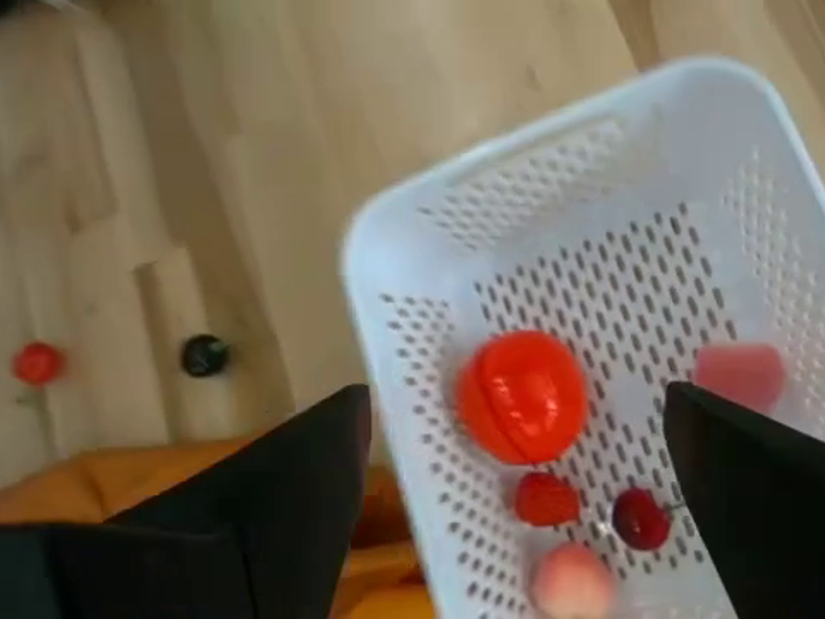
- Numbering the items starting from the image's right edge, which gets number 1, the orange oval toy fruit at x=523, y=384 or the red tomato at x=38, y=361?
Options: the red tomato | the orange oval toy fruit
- the orange oval toy fruit
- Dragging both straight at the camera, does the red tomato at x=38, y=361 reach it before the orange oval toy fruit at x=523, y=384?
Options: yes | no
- no
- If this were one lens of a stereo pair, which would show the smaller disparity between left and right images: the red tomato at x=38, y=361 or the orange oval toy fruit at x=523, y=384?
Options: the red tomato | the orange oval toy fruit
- the red tomato
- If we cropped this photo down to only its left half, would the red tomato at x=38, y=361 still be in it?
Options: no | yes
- yes
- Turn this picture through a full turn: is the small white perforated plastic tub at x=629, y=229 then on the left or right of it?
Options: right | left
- right
